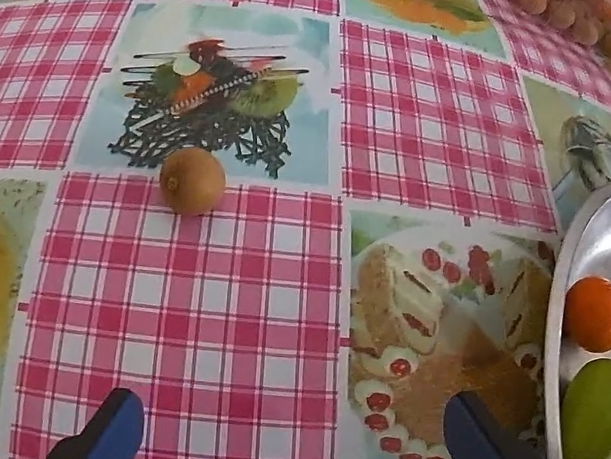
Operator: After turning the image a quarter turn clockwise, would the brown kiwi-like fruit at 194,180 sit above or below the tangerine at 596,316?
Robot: above
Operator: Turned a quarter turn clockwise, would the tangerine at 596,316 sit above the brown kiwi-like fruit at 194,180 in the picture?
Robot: no
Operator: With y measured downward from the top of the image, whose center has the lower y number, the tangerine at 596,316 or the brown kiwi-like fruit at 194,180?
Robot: the brown kiwi-like fruit
